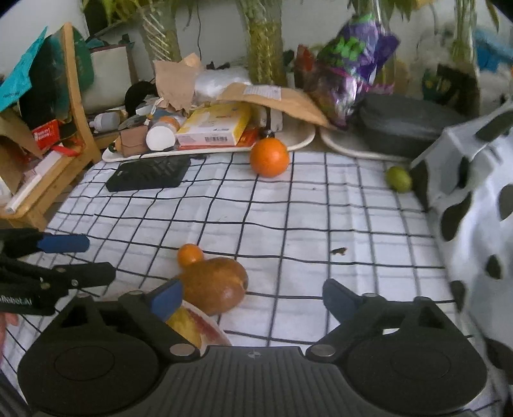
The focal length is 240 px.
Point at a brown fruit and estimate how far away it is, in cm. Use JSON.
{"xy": [214, 284], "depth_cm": 18.4}
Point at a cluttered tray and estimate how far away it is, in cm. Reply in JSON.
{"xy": [298, 133], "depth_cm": 37.1}
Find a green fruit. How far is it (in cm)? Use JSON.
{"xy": [398, 178], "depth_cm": 26.1}
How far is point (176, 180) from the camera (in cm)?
33.2
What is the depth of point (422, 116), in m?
0.249
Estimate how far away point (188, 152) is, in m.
0.365
